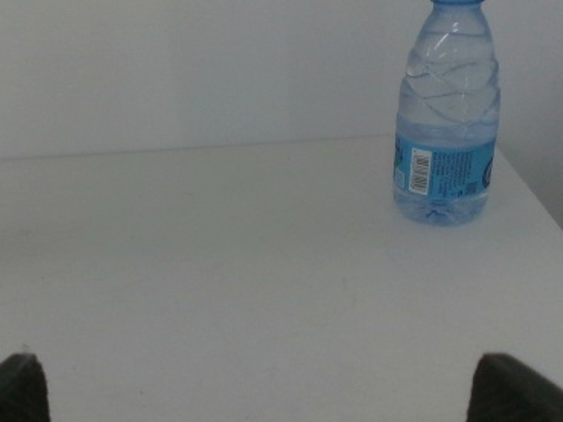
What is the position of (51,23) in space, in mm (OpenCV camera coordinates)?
(-193, -158, 570)

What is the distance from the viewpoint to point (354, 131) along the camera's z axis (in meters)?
0.64

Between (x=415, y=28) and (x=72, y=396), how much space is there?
1.347 ft

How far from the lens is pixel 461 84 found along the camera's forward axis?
44.3cm

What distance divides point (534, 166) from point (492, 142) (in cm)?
21.1

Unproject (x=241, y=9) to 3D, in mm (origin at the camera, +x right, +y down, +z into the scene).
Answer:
(-33, -167, 574)

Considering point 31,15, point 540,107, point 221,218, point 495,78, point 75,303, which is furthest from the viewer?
point 540,107

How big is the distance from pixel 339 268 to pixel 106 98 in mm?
283

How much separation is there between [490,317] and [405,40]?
0.28m

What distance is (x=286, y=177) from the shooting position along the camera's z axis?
0.57 m

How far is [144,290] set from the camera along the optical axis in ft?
1.43

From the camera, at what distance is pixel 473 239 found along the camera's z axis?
48.5 cm

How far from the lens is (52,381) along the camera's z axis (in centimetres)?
36.5

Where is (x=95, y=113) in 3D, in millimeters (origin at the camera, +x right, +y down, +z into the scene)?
(-168, -89, 615)

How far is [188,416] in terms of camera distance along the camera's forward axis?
0.34 m

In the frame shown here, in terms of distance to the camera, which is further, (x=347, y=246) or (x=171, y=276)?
(x=347, y=246)

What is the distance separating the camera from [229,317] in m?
0.41

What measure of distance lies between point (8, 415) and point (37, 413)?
0.01 m

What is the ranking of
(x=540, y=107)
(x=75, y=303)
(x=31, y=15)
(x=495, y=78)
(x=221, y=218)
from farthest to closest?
(x=540, y=107)
(x=31, y=15)
(x=221, y=218)
(x=495, y=78)
(x=75, y=303)

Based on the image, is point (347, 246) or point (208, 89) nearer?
point (347, 246)

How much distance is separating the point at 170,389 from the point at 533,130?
0.43 metres

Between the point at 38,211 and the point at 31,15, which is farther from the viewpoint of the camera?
the point at 31,15

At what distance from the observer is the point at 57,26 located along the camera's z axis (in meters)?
0.57
